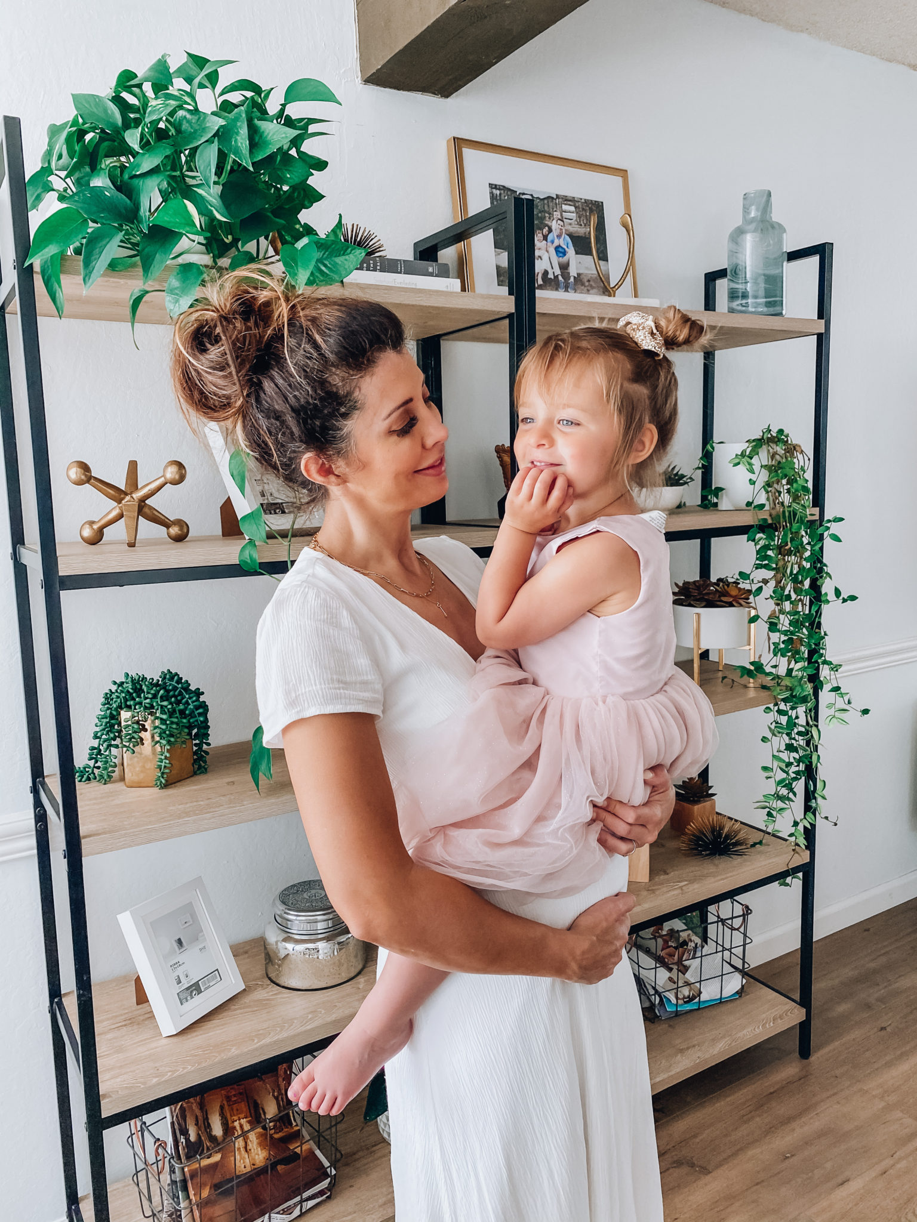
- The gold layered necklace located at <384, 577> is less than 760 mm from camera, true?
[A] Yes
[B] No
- B
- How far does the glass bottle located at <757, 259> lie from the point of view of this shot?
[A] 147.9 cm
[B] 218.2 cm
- B
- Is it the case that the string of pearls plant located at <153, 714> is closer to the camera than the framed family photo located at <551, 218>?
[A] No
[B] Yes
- B
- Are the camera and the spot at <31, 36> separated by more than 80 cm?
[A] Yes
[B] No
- A
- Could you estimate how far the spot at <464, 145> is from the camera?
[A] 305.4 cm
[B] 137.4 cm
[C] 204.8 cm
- C
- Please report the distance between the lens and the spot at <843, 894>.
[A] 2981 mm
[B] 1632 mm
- A
